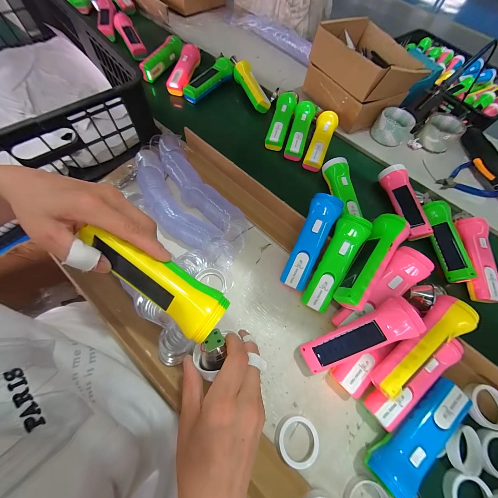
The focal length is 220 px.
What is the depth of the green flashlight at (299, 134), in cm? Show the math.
Edge pixels: (308, 100), (289, 160)
Physical size ≈ 15.1 cm
Size in the image = √((308 − 289)² + (160 − 100)²) = 63 px
Depth = focal length × physical size ÷ size in the image = 220 × 15.1 ÷ 63 = 52.7 cm
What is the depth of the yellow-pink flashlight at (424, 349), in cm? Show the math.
Edge pixels: (374, 386), (469, 305)
Physical size ≈ 16.6 cm
Size in the image = √((469 − 374)² + (386 − 305)²) = 125 px
Depth = focal length × physical size ÷ size in the image = 220 × 16.6 ÷ 125 = 29.2 cm
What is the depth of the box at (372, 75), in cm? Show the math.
Edge pixels: (319, 25), (402, 101)
Physical size ≈ 29.0 cm
Size in the image = √((402 − 319)² + (101 − 25)²) = 113 px
Depth = focal length × physical size ÷ size in the image = 220 × 29.0 ÷ 113 = 56.5 cm
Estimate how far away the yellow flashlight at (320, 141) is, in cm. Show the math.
Edge pixels: (331, 110), (311, 171)
Physical size ≈ 15.2 cm
Size in the image = √((331 − 311)² + (171 − 110)²) = 64 px
Depth = focal length × physical size ÷ size in the image = 220 × 15.2 ÷ 64 = 52.2 cm
